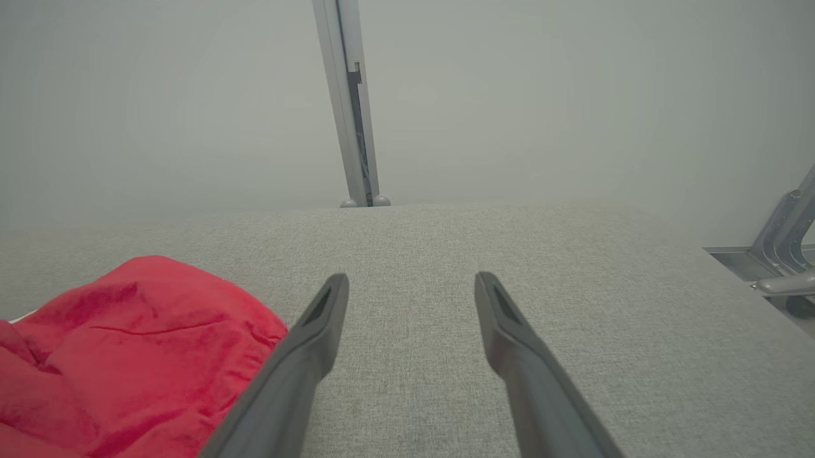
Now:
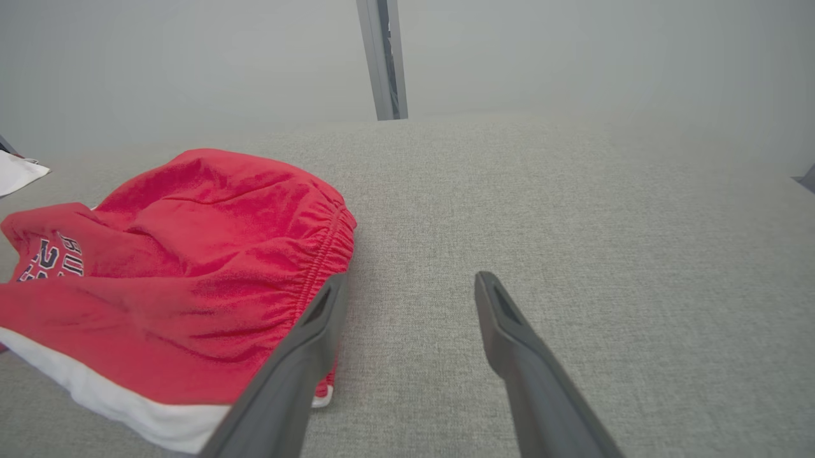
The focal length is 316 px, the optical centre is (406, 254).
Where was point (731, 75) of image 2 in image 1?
[673, 160]
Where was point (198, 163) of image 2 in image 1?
[135, 286]
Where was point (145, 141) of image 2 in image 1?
[109, 209]
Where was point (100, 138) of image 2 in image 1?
[61, 205]
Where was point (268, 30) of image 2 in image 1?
[243, 114]
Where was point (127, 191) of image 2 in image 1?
[60, 305]
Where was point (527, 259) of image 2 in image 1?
[480, 392]
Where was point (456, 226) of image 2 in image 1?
[409, 349]
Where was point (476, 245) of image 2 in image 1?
[428, 374]
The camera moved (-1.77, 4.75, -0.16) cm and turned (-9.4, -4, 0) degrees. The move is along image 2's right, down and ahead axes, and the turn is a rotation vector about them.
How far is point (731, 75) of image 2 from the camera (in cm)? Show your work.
Match in image 1: (673, 160)
Lens distortion: too large to triangulate
Depth by eye ~ 56.9 cm
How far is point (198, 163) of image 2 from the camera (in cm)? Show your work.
Match in image 1: (135, 286)
Lens distortion: small
With the camera's turn undone = (135, 286) rotated by (9.4, 4, 0) degrees = (172, 234)
Parallax in y = 234 - 163 = 71 px
Pixels from centre = 234 - 254 = -20 px
Depth = (focal length * move down - pixels from centre * move ahead) / parallax = (316 * 4.75 - (-20) * (-0.16)) / 71 = (1501 - 3.2) / 71 = 1497.8 / 71 = 21.1 cm
